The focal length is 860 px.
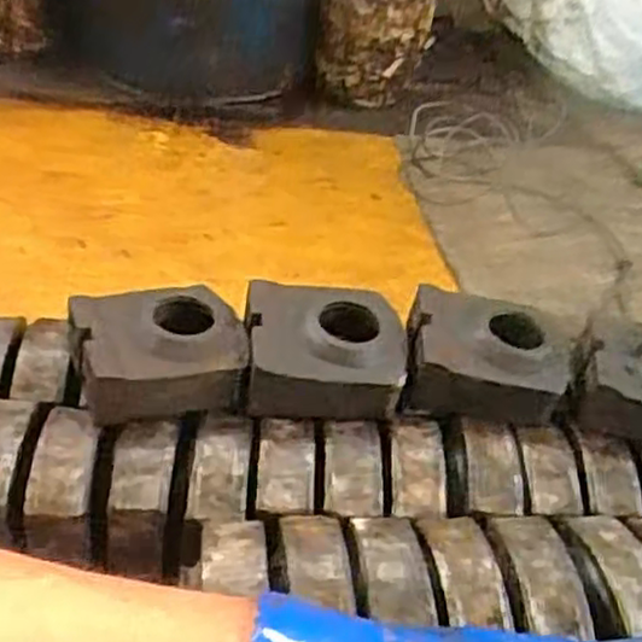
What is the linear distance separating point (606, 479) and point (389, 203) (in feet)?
3.62

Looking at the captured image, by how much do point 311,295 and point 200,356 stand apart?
0.17m

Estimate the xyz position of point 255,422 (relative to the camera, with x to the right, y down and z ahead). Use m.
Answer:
(-0.076, 0.117, 0.990)

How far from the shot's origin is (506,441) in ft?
3.29

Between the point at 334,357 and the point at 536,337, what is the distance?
25.2cm

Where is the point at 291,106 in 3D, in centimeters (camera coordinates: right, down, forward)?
(-7.9, -57.1, 232.9)

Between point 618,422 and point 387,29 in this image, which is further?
point 387,29

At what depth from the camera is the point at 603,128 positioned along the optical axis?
89.99 inches

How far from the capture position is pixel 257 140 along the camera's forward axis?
2.12 metres

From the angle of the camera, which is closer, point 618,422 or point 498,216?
point 618,422

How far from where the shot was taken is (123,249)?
5.471ft

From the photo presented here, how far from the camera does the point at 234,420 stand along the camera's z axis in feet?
3.29

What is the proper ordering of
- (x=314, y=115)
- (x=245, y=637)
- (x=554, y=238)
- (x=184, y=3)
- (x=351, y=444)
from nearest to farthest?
(x=245, y=637) → (x=351, y=444) → (x=554, y=238) → (x=184, y=3) → (x=314, y=115)

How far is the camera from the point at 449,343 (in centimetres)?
100.8

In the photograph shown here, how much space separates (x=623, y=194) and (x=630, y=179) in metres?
0.10

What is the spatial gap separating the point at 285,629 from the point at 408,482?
0.69m

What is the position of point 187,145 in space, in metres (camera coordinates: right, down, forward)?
(-0.304, -0.399, 1.984)

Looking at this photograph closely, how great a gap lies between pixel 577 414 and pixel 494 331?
0.14m

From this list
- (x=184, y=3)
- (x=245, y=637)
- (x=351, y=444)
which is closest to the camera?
(x=245, y=637)

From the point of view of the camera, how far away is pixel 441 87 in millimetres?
2511

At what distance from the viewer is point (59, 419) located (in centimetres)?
96.2

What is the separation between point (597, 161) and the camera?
212.4 cm

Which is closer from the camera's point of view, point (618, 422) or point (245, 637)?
point (245, 637)
